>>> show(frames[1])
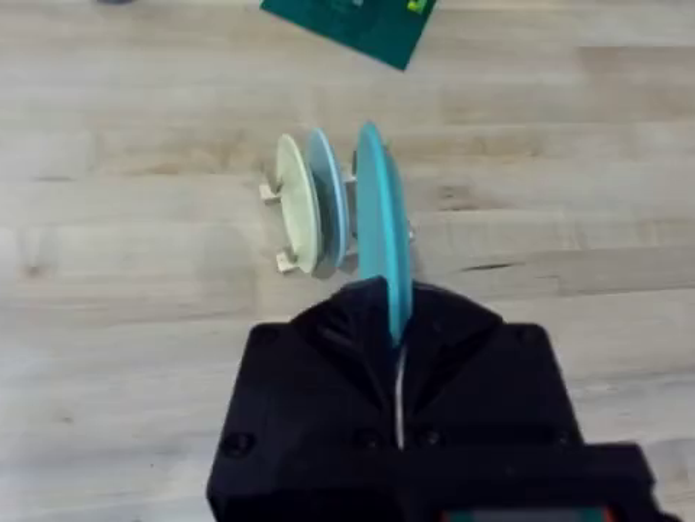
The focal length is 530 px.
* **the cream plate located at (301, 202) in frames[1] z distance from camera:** 0.420 m
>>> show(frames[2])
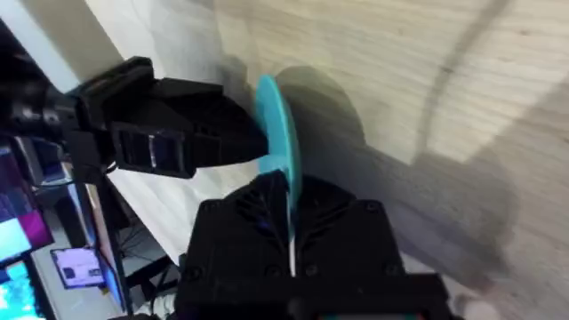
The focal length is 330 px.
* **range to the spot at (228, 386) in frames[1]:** 0.468 m
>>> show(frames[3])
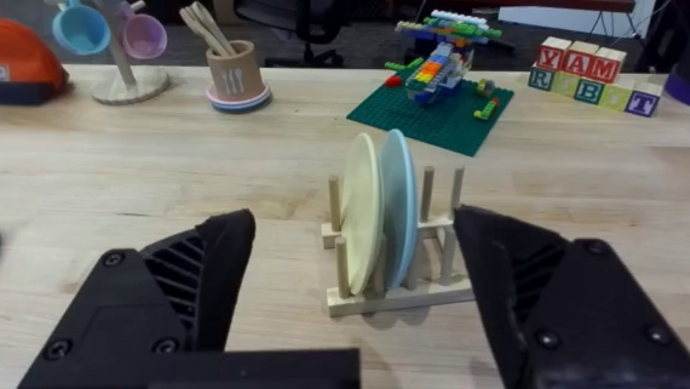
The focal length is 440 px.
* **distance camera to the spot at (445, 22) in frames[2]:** 0.146 m
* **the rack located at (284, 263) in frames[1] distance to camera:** 0.476 m
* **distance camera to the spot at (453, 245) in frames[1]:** 0.503 m
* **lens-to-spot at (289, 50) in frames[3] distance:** 2.734 m
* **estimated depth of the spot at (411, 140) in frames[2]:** 0.175 m
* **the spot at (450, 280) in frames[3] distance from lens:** 0.328 m
